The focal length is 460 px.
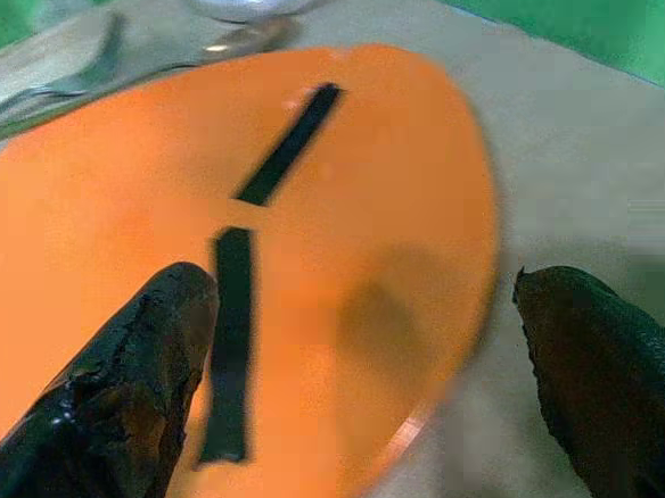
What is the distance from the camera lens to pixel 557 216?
0.175m

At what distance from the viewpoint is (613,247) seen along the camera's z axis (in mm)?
164

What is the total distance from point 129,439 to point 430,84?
0.189m

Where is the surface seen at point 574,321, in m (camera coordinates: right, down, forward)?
(0.041, 0.012, 0.078)

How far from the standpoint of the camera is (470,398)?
0.464ft

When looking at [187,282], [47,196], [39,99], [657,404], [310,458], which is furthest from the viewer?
[39,99]

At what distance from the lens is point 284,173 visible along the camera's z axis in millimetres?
206

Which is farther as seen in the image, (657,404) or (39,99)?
(39,99)

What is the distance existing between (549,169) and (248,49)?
0.180m

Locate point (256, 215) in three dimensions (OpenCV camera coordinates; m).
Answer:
(-0.032, -0.014, 0.195)

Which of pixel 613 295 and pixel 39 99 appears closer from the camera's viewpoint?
pixel 613 295

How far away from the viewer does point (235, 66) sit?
24.2cm

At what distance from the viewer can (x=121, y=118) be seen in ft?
0.781

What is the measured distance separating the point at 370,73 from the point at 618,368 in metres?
0.187

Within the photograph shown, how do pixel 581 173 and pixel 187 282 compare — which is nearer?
pixel 187 282

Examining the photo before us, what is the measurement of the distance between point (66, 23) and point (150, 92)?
14.5 centimetres

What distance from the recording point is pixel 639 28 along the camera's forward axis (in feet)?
0.657

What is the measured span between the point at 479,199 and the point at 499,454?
0.280 feet

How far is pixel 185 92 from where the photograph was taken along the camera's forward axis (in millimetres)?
241

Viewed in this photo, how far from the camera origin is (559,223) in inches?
6.82

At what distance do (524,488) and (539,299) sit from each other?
0.068m

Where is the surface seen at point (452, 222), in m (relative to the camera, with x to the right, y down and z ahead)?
(0.043, -0.010, 0.166)

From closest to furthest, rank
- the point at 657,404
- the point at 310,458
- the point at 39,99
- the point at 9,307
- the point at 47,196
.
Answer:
the point at 657,404 → the point at 310,458 → the point at 9,307 → the point at 47,196 → the point at 39,99
